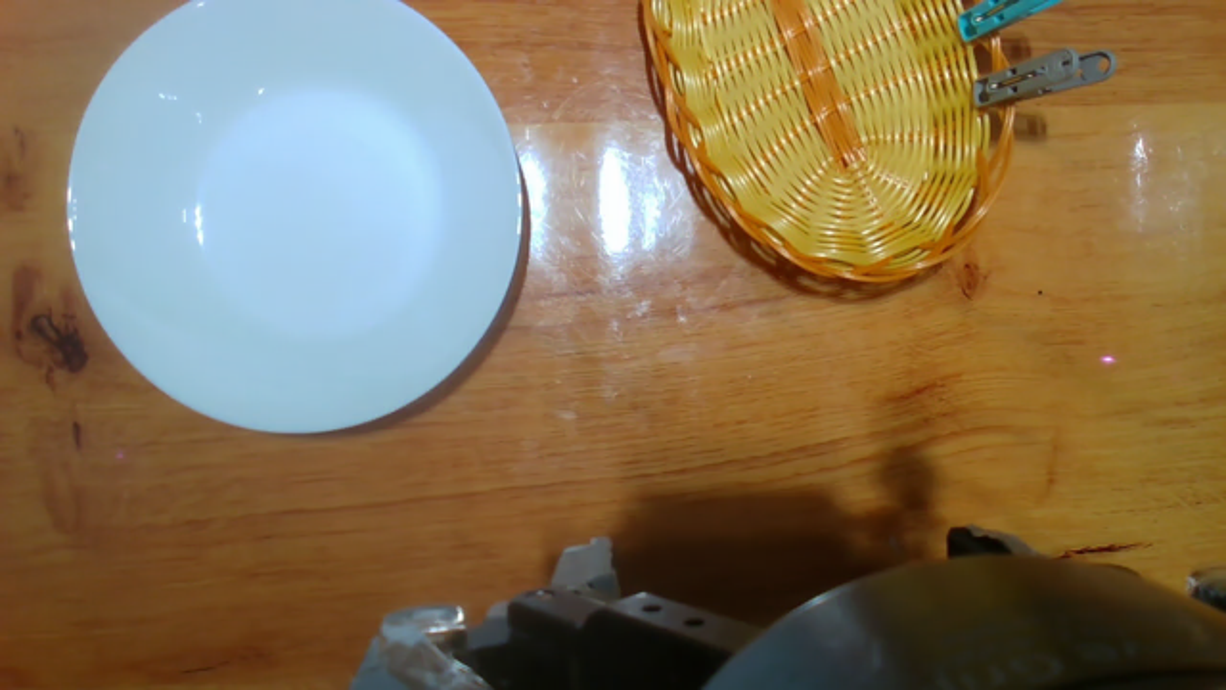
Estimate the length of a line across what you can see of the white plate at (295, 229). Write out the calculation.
True span: about 20.4 cm
Edge pixels: (69, 216), (520, 216)
Span in the image = 520 - 69 = 451 px
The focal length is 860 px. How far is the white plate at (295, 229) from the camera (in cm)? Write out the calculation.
Distance = focal length * true span / span in the image = 860 * 20.4 / 451 = 38.9 cm
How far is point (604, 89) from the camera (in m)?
0.423
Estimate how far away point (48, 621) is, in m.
0.431
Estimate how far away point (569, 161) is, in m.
0.424
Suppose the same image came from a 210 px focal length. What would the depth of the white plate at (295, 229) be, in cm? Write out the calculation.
Distance = focal length * true span / span in the image = 210 * 20.4 / 451 = 9.5 cm
